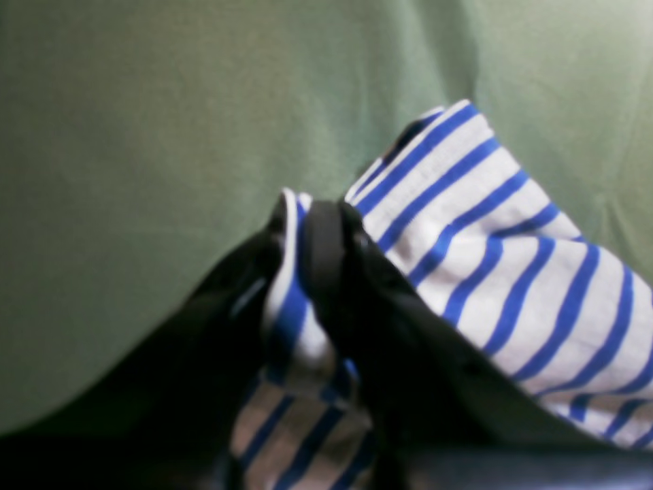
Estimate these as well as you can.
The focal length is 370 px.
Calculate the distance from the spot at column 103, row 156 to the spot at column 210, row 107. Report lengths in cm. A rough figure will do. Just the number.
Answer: 5
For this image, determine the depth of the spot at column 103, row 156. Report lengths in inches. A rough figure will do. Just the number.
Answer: 6
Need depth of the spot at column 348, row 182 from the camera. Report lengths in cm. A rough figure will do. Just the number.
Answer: 16
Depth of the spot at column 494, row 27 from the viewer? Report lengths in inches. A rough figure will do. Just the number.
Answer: 8
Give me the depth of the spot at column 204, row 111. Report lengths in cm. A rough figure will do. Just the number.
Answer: 16
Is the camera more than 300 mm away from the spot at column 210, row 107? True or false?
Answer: False.
